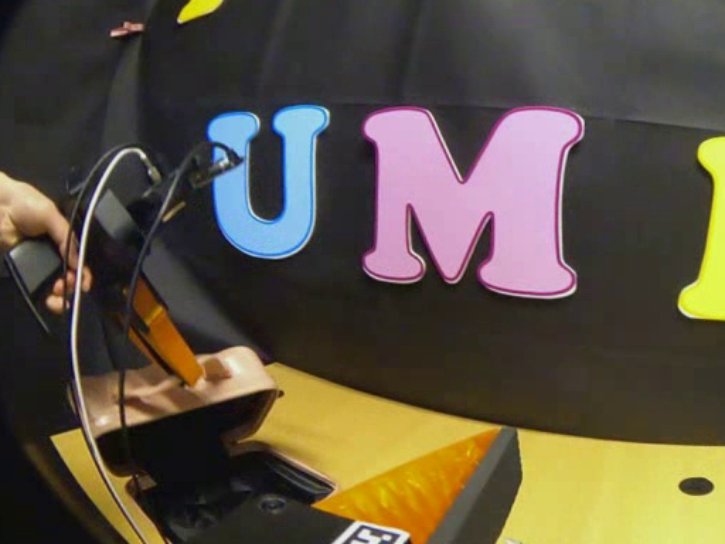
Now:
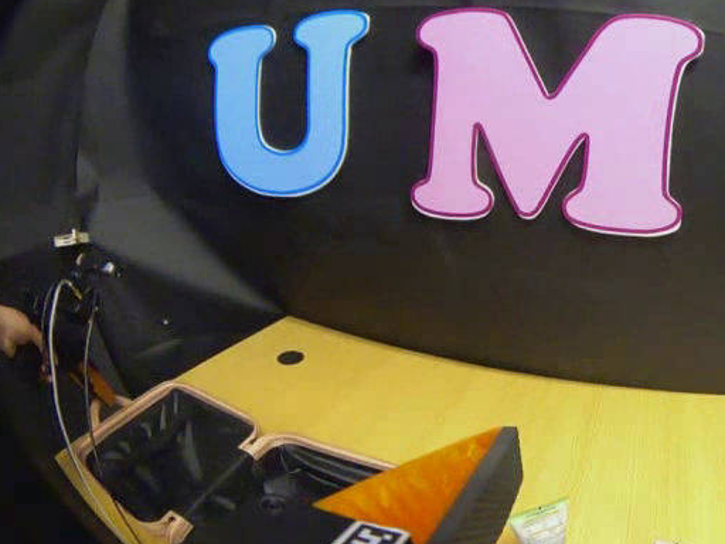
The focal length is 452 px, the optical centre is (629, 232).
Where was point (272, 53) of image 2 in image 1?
[257, 137]
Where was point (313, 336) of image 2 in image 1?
[296, 380]
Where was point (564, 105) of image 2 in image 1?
[473, 188]
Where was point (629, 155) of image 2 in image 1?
[527, 229]
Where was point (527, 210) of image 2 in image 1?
[450, 275]
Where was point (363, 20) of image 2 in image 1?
[323, 115]
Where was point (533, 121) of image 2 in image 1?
[450, 201]
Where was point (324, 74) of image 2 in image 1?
[296, 159]
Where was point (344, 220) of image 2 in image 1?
[317, 280]
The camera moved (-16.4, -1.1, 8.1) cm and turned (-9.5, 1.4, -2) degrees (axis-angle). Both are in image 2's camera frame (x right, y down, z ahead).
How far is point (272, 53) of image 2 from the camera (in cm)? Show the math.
Match in image 1: (257, 137)
Lens distortion: too large to triangulate
Depth by eye ≈ 50.7 cm
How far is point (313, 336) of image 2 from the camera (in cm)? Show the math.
Match in image 1: (296, 380)
Lens distortion: too large to triangulate
Depth by eye ≈ 73.5 cm
